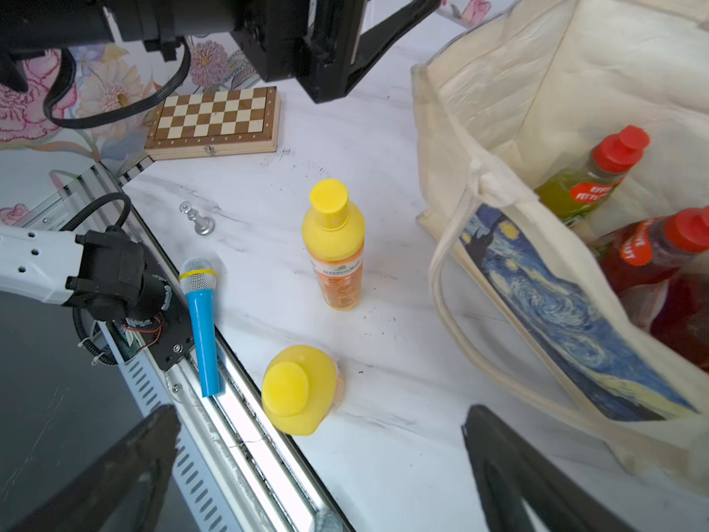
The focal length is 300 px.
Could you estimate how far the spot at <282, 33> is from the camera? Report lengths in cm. 12.3 centimetres
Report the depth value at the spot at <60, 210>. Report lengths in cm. 48.3 centimetres
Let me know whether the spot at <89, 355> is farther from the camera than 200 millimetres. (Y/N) Y
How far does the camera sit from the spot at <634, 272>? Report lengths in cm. 28.4 centimetres
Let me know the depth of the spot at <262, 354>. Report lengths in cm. 40.3 centimetres
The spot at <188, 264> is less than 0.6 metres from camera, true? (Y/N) Y
